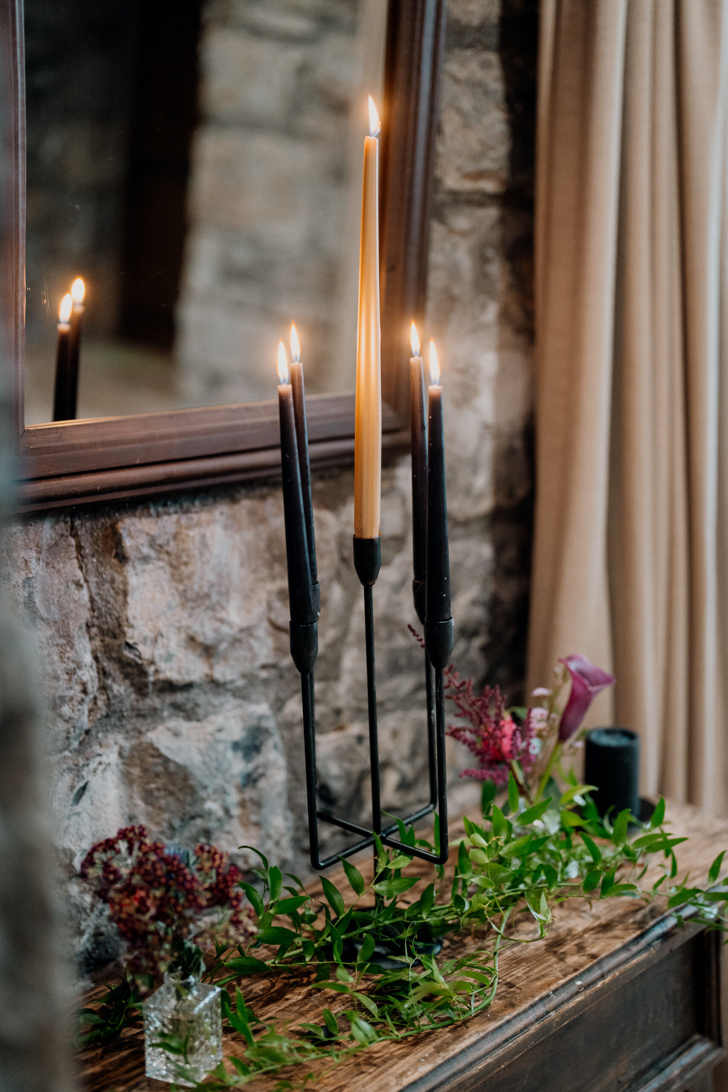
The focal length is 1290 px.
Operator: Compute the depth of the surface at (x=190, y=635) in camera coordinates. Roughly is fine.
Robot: Depth: 113 centimetres.
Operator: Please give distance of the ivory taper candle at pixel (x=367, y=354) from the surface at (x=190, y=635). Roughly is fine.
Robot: 33 centimetres
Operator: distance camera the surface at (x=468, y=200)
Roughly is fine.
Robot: About 133 centimetres.
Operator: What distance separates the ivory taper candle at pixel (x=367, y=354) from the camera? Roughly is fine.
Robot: The ivory taper candle at pixel (x=367, y=354) sits about 93 centimetres away.
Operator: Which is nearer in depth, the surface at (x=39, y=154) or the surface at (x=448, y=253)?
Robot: It looks like the surface at (x=39, y=154) is nearer.
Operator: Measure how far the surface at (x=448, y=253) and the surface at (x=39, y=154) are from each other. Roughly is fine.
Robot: Looks like 46 centimetres.
